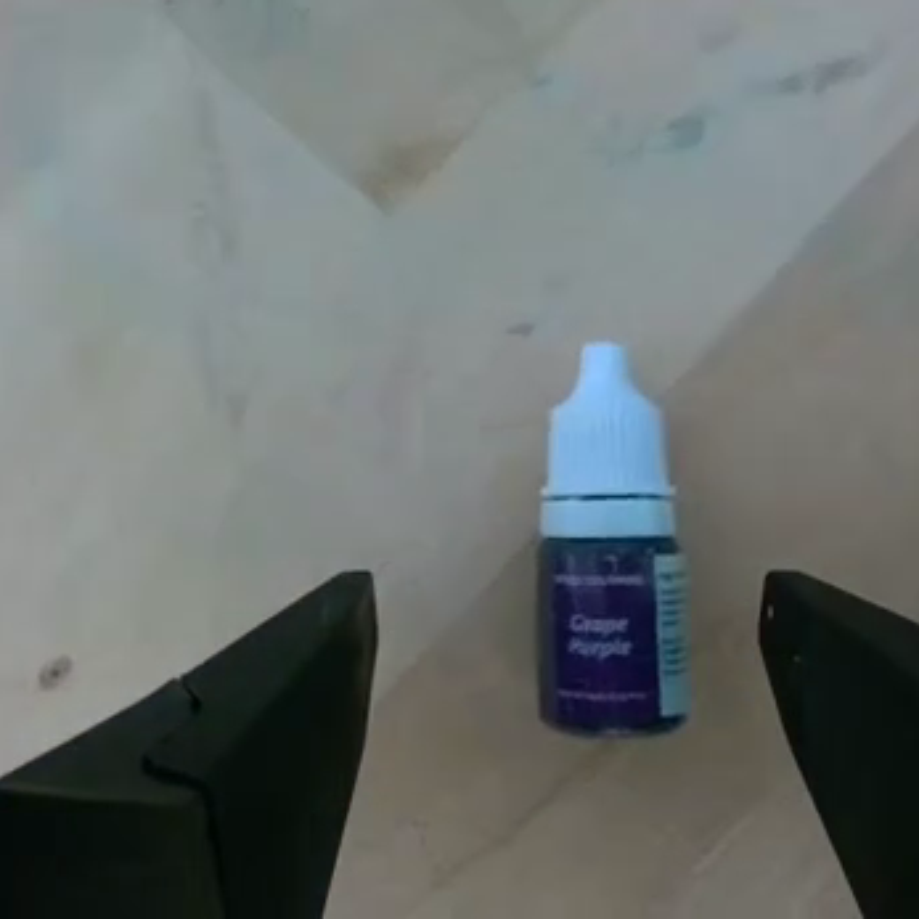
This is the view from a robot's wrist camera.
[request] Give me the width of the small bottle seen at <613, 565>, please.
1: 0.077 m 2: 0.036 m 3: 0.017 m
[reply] 3: 0.017 m
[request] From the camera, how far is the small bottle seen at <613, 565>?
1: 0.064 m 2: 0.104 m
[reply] 2: 0.104 m
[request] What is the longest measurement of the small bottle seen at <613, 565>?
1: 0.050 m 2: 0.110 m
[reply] 1: 0.050 m
